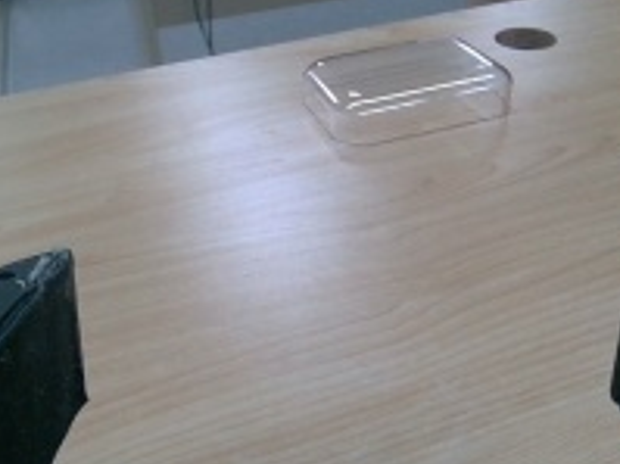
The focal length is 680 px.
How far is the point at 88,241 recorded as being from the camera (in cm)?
38.7

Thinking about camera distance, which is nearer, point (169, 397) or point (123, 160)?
point (169, 397)

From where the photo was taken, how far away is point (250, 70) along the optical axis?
0.575 metres

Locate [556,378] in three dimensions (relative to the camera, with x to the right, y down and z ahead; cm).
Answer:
(10.4, 6.3, 28.8)

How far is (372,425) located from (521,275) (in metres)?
0.122

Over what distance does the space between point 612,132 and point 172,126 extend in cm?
30.2

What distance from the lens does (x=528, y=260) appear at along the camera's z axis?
0.353 meters

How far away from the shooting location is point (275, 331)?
0.319 m

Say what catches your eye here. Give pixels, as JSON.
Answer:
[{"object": "clear lid", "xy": [406, 88]}]

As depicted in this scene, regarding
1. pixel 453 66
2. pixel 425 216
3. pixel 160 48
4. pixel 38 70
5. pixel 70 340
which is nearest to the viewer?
pixel 70 340

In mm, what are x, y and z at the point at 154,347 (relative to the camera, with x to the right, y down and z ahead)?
(-74, 55, 315)

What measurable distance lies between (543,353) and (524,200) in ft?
0.400

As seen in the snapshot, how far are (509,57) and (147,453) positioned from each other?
44.2cm

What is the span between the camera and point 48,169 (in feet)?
1.500

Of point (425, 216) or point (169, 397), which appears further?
point (425, 216)

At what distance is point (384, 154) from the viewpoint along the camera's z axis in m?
0.450

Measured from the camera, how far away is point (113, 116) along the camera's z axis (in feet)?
1.697

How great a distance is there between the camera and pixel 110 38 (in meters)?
2.422
